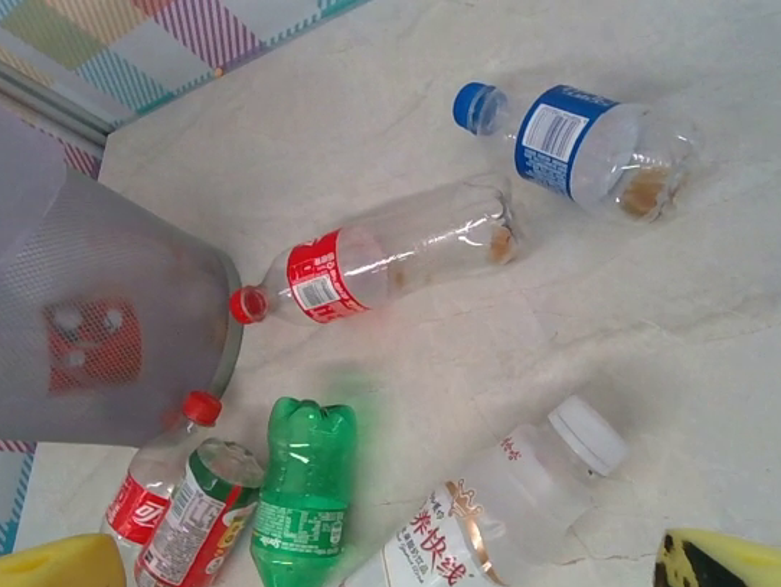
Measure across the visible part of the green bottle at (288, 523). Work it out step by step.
Actual size ≈ 5.5 cm
Edge pixels: (257, 519), (341, 531)
Apparent size = √((341 - 257)² + (531 - 519)²) = 85 px
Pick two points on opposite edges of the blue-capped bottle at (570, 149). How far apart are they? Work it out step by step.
Actual size ≈ 5.5 cm
Edge pixels: (560, 193), (585, 92)
Apparent size = √((585 - 560)² + (193 - 92)²) = 104 px
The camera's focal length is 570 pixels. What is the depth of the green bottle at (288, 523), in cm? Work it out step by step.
Depth = focal length × actual size / apparent size = 570 × 5.5 / 85 = 36.9 cm
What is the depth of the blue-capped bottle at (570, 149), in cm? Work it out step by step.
Depth = focal length × actual size / apparent size = 570 × 5.5 / 104 = 30.1 cm
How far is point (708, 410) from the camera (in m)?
0.29
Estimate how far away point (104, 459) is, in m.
0.59
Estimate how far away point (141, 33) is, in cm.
63.8
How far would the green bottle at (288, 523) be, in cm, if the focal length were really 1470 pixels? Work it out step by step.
Depth = focal length × actual size / apparent size = 1470 × 5.5 / 85 = 95.1 cm
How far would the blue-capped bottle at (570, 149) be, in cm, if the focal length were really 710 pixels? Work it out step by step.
Depth = focal length × actual size / apparent size = 710 × 5.5 / 104 = 37.5 cm
